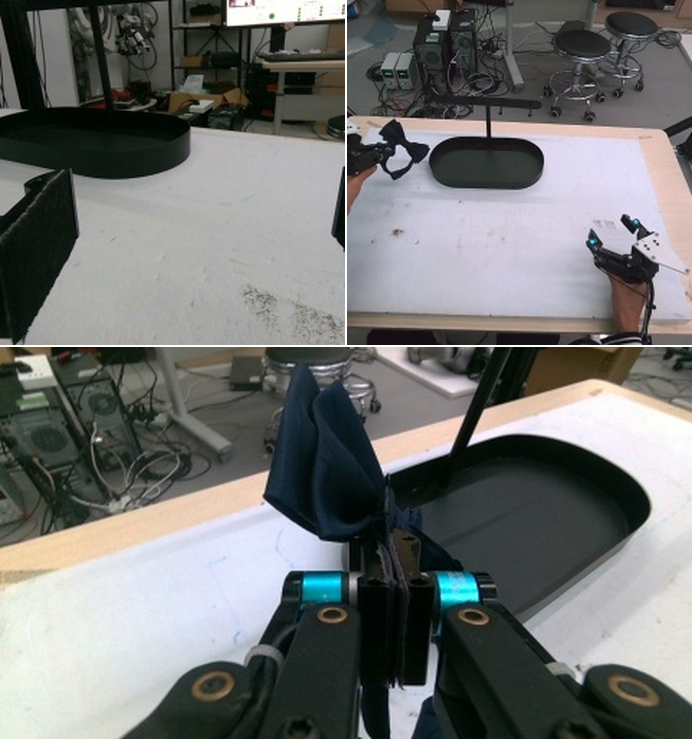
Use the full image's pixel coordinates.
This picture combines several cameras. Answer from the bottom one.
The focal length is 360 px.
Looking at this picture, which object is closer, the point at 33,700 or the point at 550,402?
the point at 33,700

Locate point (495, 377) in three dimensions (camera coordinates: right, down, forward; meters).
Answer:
(0.113, -0.125, 0.266)

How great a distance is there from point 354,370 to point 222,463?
129.3cm

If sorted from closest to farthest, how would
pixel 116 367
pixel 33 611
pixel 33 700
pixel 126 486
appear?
1. pixel 33 700
2. pixel 33 611
3. pixel 126 486
4. pixel 116 367

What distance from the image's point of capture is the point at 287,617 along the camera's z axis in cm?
8.1

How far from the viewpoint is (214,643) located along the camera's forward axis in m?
0.222

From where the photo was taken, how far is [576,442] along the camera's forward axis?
0.436 m

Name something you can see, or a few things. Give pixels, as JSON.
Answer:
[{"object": "bow tie", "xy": [330, 462]}]

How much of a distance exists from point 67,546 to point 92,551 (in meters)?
0.024

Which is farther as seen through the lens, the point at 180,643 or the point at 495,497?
the point at 495,497

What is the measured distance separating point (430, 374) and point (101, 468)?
1.911 meters

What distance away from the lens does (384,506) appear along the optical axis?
0.118 metres

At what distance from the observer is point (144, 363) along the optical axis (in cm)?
219.7

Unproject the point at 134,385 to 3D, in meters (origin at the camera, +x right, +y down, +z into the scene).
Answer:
(-1.170, -0.872, 1.943)

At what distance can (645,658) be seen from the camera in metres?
0.232

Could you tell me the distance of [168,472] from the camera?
4.596 ft

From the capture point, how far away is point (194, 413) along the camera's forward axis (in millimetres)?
1788

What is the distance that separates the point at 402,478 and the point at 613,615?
0.192 metres
